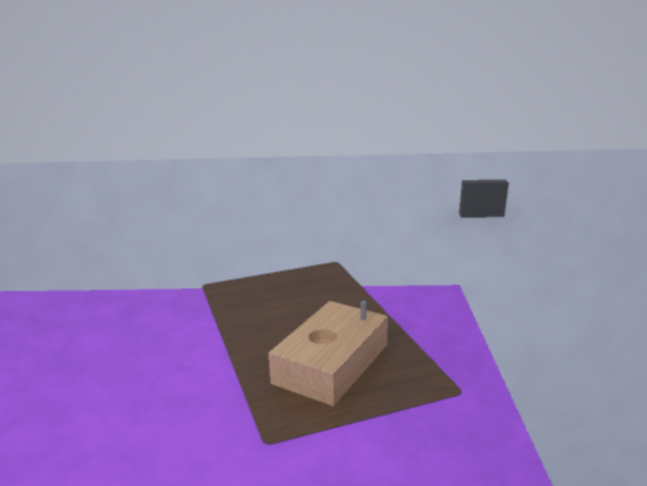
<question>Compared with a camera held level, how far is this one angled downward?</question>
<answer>23°</answer>
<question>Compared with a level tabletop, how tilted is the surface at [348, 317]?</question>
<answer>0°</answer>
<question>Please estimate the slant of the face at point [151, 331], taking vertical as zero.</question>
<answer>90°</answer>
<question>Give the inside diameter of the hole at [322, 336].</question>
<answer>4 centimeters</answer>
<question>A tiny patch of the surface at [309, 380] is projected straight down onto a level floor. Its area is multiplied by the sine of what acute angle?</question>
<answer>0°</answer>
